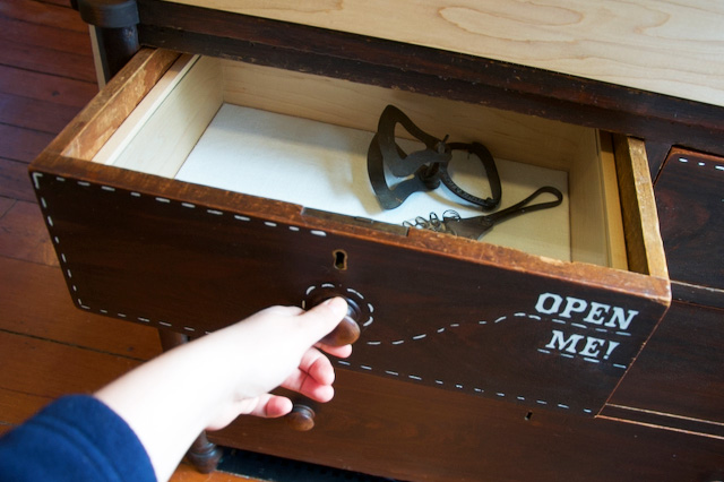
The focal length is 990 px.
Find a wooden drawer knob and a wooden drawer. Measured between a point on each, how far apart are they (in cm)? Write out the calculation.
Wooden drawer knob: at (345, 328), depth ~ 80.7 cm
Wooden drawer: at (352, 258), depth ~ 77.2 cm
Difference in the image plane ~ 5.8 cm
Depth difference = 80.7 - 77.2 = 3.5 cm
Distance = sqrt(difference in the image plane**2 + depth difference**2) = sqrt(5.8**2 + 3.5**2) = 6.8 cm
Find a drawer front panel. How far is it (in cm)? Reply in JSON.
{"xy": [377, 270], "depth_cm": 77.8}
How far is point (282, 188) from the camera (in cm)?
103.6
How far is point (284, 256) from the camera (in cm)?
78.6
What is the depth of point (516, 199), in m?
1.066
